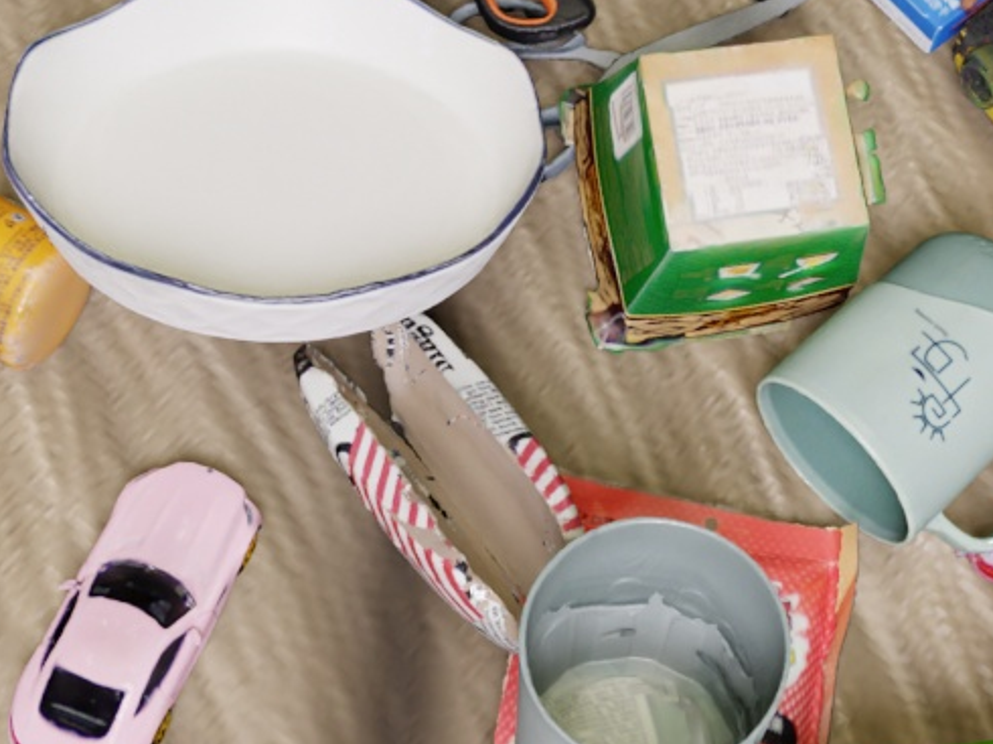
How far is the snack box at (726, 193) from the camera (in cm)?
74.2
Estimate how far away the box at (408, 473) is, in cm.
68.5
